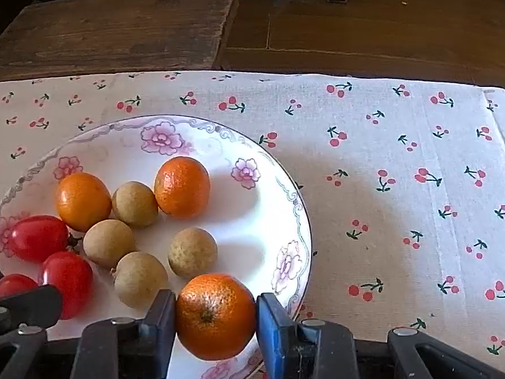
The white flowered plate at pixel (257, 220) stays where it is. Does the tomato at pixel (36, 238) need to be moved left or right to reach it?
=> right
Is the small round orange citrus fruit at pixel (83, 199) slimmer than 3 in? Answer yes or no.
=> Yes.
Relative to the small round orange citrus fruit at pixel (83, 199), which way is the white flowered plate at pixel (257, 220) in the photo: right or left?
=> right
